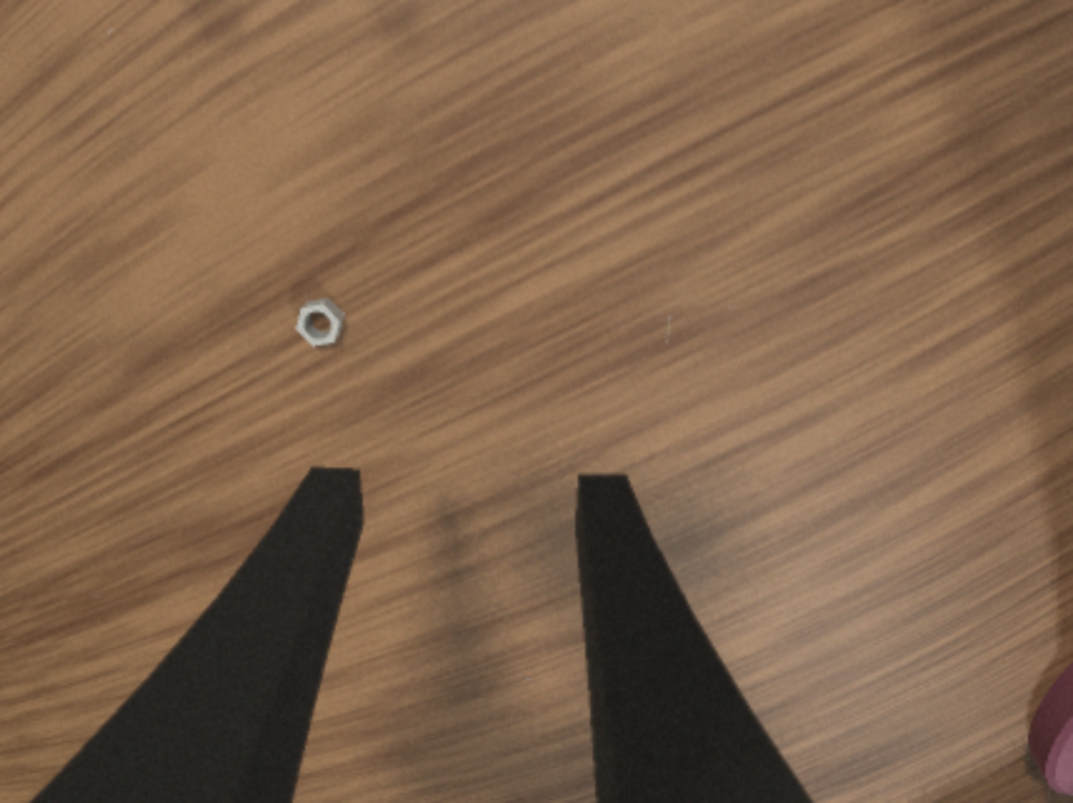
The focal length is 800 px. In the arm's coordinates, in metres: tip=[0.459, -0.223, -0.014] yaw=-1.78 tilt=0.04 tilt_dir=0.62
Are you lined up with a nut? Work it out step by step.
Nut: at (316, 333)
Spot straight below the gripper: (497, 328)
Error right in the image ≈ -0.043 m
Error up in the image ≈ -0.002 m
Image right, in the arm's axes = (cos(yaw), sin(yaw)) = (cos(-1.78), sin(-1.78)) = (-0.208, -0.978)
Image up, in the arm's axes = (-sin(yaw), cos(yaw)) = (0.978, -0.208)
Move = error right × image right + error up × image up = -0.043 × (-0.208, -0.978) + (-0.002) × (0.978, -0.208) = (0.007, 0.042) m
Goal = tip + move = (0.459, -0.223) + (0.007, 0.042) = (0.466, -0.181) m
Distance to move = √(0.007² + 0.042²) = 0.043 m
Lined up (within 0.02 m)? 0.043 ≥ 0.02, so no
